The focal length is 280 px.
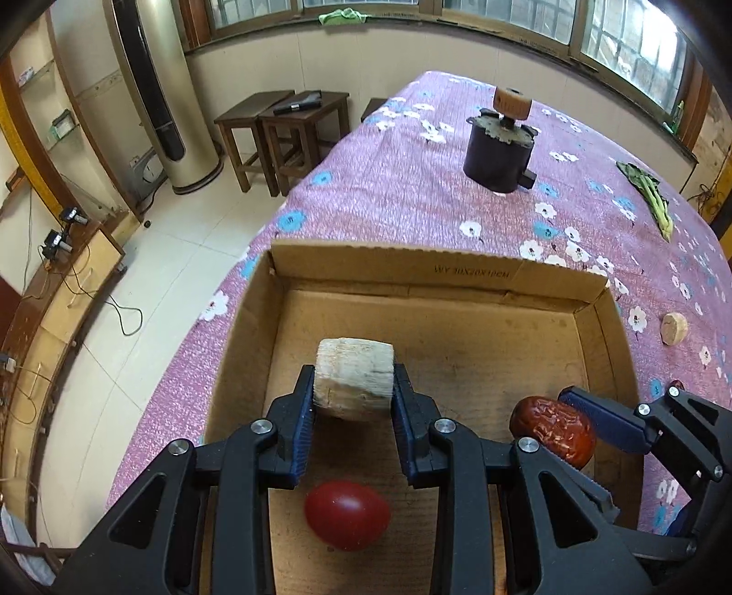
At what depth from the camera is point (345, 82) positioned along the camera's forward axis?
40.34 inches

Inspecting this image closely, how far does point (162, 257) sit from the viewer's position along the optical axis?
1221 mm

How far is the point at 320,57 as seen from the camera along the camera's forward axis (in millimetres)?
938

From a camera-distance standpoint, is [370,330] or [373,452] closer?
[373,452]

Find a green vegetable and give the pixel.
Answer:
(649, 194)

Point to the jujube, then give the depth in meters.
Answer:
[553, 430], 0.083 meters

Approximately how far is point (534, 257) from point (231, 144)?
55.47 inches

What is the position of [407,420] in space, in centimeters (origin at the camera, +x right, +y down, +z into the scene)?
(1.8, 3.8, 8.3)

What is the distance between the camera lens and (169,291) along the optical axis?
111.1 cm

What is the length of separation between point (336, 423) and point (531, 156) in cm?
34.2

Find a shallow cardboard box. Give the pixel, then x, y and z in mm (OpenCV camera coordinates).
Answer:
[439,274], at (43, -13, 136)

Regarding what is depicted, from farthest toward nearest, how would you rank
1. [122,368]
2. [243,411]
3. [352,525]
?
1. [122,368]
2. [243,411]
3. [352,525]

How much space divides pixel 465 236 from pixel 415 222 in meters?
0.04

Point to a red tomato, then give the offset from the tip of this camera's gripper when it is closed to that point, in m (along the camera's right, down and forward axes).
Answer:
(347, 513), offset (-0.001, 0.039, -0.053)

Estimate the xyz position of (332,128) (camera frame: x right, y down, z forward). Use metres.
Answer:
(-0.097, -0.862, 1.229)

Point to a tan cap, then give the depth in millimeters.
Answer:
(512, 104), 160 millimeters

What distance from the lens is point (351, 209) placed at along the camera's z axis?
0.627 ft

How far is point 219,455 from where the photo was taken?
0.224 feet

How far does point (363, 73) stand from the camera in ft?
3.15

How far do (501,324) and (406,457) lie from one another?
10.6cm

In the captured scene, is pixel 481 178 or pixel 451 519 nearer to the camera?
pixel 451 519

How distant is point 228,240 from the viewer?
48.81 inches
